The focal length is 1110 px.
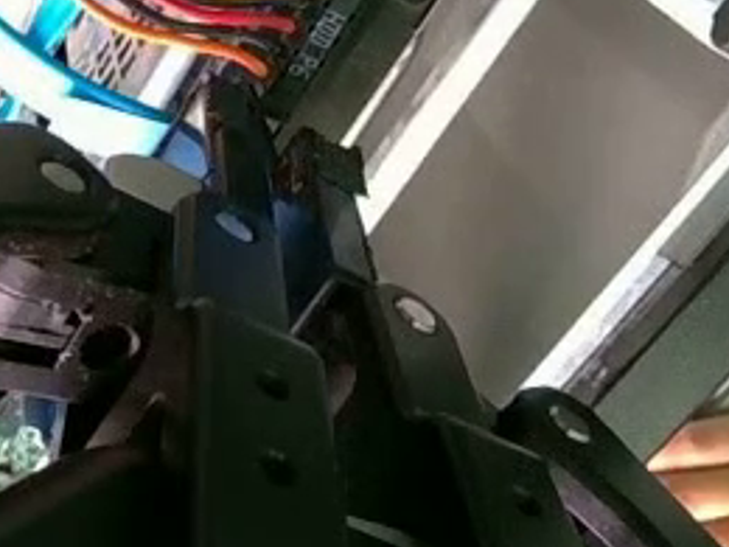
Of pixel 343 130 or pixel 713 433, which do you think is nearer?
pixel 343 130

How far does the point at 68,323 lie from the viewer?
106 millimetres

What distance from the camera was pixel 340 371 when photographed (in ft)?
0.404

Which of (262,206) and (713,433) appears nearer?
(262,206)

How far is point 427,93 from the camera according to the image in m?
0.177

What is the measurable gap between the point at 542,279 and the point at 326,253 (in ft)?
0.347

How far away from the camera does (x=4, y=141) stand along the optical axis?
0.105m

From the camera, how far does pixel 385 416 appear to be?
0.365ft

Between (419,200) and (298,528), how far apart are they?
0.716ft

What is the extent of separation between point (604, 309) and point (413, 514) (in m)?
0.099

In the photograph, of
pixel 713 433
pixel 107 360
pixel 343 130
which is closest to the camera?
pixel 107 360

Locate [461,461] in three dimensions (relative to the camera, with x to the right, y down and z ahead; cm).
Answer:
(0.8, 1.6, 9.9)

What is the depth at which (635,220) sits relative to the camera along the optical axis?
8.00 inches

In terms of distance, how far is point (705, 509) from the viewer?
0.449m

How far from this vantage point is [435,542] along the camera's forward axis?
9.5 cm

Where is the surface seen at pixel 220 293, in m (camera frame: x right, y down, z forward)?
(-0.014, 0.002, 0.106)

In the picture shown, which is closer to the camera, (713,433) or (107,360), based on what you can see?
(107,360)

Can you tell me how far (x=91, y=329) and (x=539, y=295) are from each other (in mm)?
135

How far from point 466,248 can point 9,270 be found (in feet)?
0.572

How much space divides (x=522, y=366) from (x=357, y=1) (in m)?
0.089

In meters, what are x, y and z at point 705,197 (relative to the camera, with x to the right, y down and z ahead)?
(0.053, -0.012, 0.184)

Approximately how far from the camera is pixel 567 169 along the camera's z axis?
240 mm

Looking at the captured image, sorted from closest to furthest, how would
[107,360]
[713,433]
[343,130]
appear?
[107,360]
[343,130]
[713,433]
